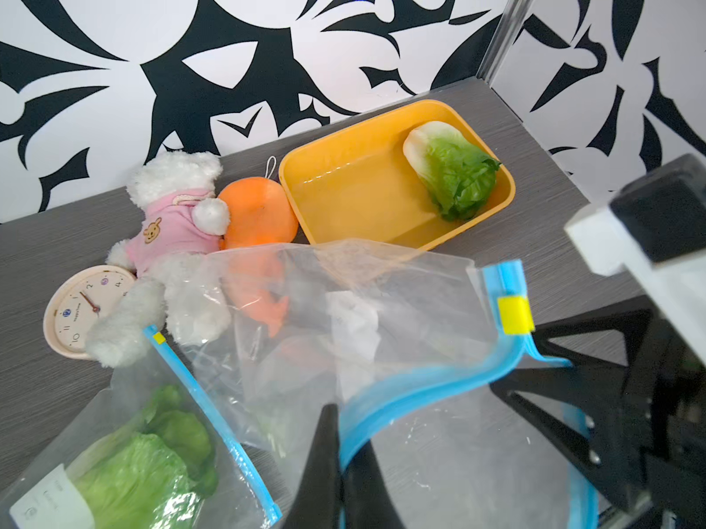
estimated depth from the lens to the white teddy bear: 0.384 m
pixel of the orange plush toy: (258, 210)
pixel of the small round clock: (80, 309)
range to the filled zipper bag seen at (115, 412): 0.320 m
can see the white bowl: No
